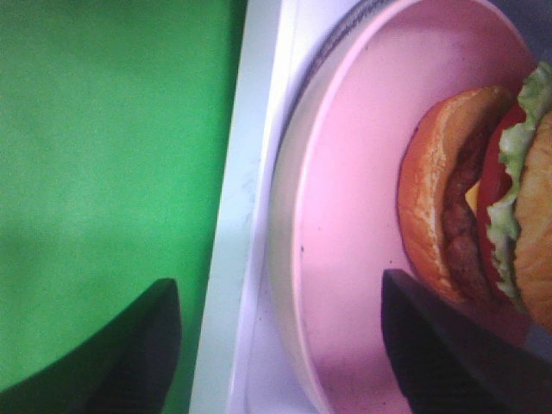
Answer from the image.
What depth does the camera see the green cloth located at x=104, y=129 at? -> 17.3 cm
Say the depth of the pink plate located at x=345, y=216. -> 20.0 cm
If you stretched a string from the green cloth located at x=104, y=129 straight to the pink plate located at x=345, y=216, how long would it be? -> 11.0 cm
